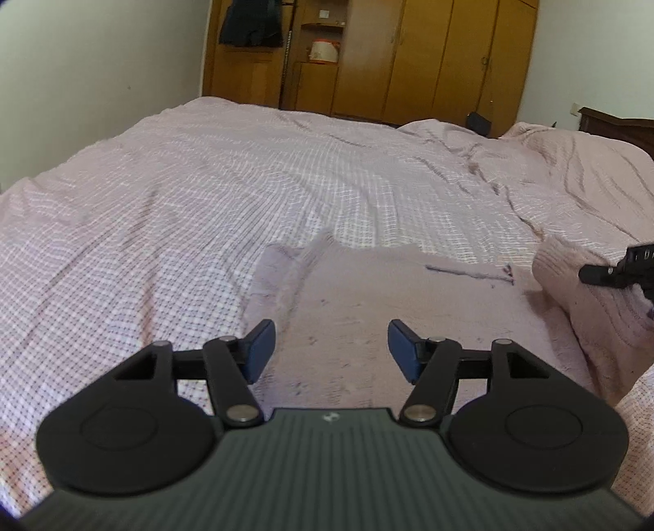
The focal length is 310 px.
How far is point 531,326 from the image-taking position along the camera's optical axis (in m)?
0.298

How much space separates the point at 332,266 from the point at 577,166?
1136 millimetres

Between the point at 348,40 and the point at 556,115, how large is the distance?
70.73 inches

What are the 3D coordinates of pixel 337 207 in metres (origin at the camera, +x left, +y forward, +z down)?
(-0.006, 0.473, -0.073)

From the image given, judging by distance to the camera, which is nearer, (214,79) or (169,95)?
(169,95)

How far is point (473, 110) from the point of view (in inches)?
91.83

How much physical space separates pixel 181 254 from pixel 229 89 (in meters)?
3.285

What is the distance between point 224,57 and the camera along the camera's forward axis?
2.685 m

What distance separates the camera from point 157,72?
2.005 meters

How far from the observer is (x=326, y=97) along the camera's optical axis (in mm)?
2464

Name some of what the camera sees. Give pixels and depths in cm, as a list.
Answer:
- bed (197, 212): 38.6 cm
- knitted pink garment (360, 323): 27.2 cm

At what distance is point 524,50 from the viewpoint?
6.354 ft

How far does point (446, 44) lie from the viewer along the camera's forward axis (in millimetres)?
2029

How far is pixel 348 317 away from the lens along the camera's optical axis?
276mm

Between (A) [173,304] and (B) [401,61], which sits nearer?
(A) [173,304]

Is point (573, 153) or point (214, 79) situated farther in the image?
point (214, 79)

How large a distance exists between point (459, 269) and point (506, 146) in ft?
3.553

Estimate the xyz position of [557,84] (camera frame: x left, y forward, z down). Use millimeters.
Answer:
(-1800, 1669, -1365)
